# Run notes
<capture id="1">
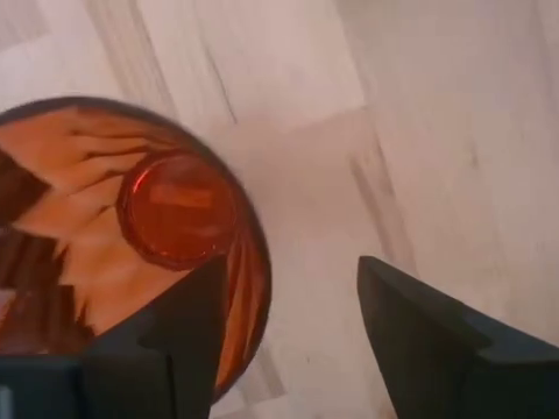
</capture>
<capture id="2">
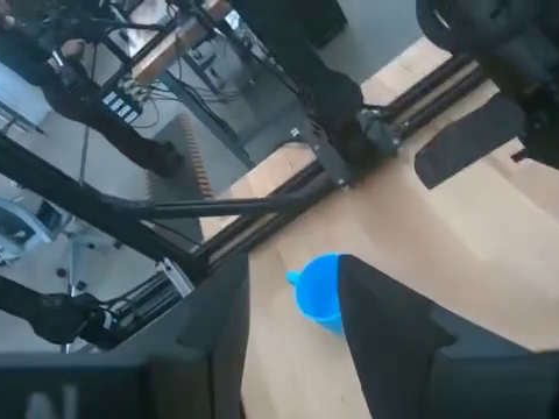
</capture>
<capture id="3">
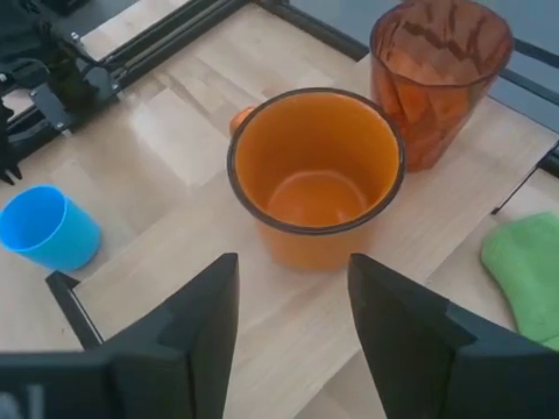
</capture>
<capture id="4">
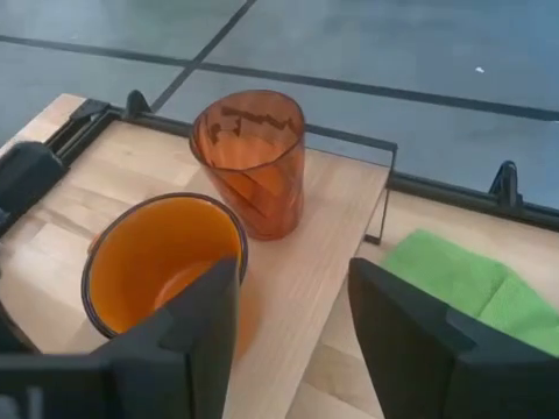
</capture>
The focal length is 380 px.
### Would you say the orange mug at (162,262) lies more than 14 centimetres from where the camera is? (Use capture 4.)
Yes.

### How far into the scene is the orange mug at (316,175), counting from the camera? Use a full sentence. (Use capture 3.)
Measured from the camera, the orange mug at (316,175) is 32.6 centimetres away.

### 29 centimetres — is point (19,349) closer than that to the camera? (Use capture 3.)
No.

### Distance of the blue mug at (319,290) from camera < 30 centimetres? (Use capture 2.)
No.

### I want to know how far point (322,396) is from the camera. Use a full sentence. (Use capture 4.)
Seen from the camera, point (322,396) lies at a depth of 40.7 centimetres.

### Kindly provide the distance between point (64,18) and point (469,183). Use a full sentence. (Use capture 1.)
Measured in 3D, the distance from point (64,18) to point (469,183) is 23.0 centimetres.

